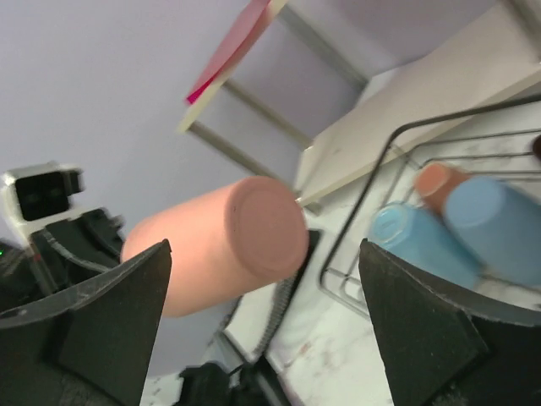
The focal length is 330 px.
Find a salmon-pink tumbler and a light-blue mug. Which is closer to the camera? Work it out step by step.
Salmon-pink tumbler: pixel (237, 238), depth ≈ 17.1 cm
Light-blue mug: pixel (407, 230), depth ≈ 32.4 cm
Compare the depths: 17.1 < 32.4
Answer: salmon-pink tumbler
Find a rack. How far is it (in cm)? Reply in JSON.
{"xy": [502, 154], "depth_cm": 43.2}
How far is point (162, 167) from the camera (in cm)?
74.5
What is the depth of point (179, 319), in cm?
80.5
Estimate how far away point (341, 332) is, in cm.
50.4
